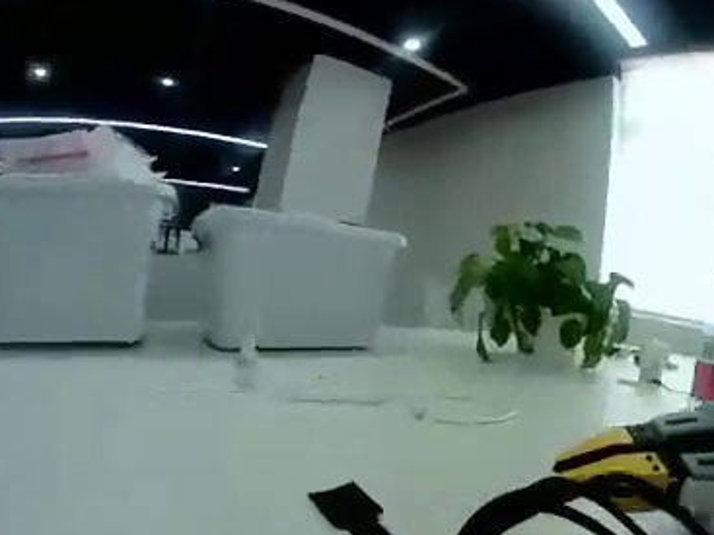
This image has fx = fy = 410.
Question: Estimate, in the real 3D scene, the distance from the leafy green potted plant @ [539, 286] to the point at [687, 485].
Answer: 67.9 cm

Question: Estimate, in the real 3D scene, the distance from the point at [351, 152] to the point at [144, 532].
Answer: 313.5 cm

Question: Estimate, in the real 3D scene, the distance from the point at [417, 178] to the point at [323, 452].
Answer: 386.0 cm

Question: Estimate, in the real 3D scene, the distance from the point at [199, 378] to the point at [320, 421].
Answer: 20.7 cm

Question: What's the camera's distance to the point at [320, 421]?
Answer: 39.1 cm

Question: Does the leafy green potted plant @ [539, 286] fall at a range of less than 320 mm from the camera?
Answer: No

